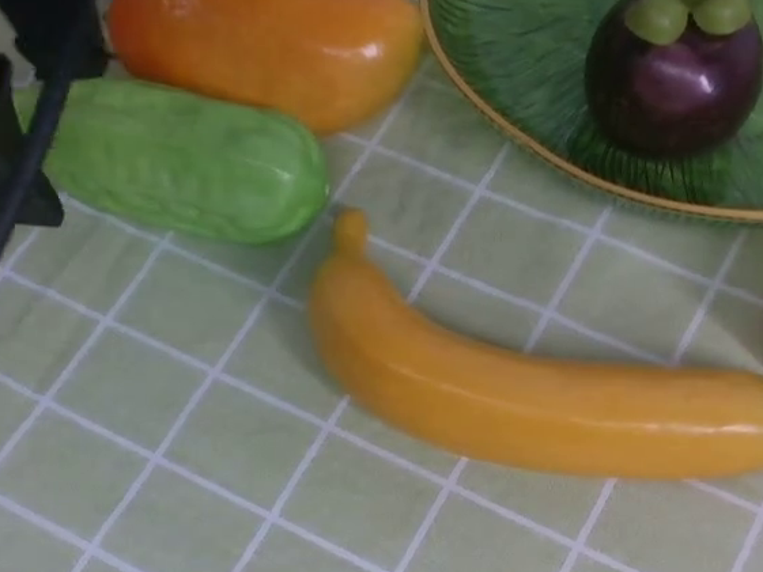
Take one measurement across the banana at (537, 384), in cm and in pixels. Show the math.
Real size ≈ 16.0 cm
Opposite edges: (312, 294), (751, 471)
Size in the image = √((751 - 312)² + (471 - 294)²) = 473 px
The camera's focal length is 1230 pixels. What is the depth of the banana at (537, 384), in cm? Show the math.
Distance = focal length × real size / size in the image = 1230 × 16.0 / 473 = 41.6 cm
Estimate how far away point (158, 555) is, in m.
0.420
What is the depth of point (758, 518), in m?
0.415
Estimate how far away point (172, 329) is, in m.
0.461
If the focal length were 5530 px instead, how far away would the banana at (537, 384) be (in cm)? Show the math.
Distance = focal length × real size / size in the image = 5530 × 16.0 / 473 = 187.1 cm
